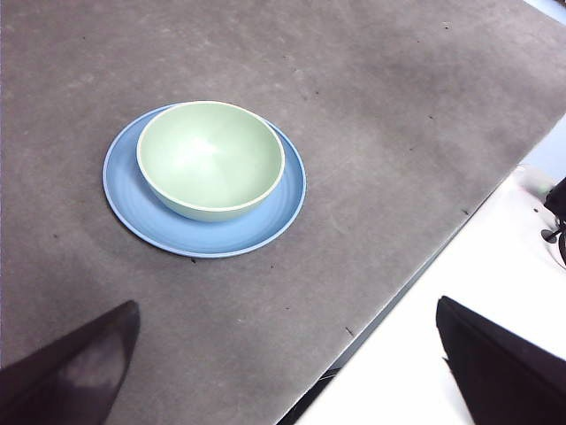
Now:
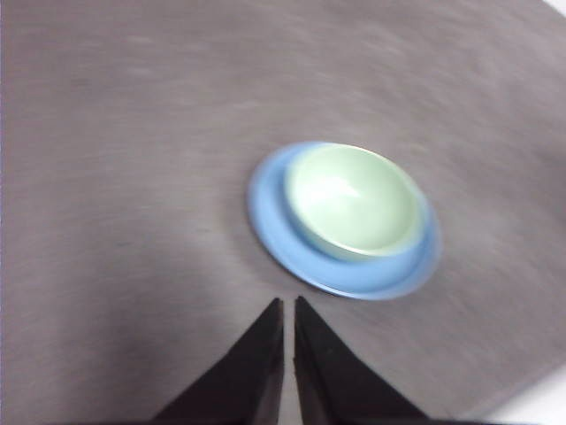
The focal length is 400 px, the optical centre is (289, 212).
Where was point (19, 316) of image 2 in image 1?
out of view
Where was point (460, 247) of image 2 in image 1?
[332, 174]
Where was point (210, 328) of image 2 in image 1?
hidden
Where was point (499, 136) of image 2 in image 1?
[351, 57]
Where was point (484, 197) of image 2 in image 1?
[347, 120]
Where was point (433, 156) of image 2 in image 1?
[292, 91]
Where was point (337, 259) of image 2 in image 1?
[214, 221]
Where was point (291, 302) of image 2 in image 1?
[176, 277]
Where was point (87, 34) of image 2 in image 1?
out of view
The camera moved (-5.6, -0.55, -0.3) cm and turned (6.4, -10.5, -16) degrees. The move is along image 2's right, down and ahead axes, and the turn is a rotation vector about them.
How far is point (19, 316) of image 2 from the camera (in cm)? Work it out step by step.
In image 1: out of view, so can't triangulate
Estimated depth ≈ 32.7 cm
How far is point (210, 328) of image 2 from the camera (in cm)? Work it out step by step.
In image 1: hidden, so can't triangulate
Estimated depth ≈ 35.2 cm
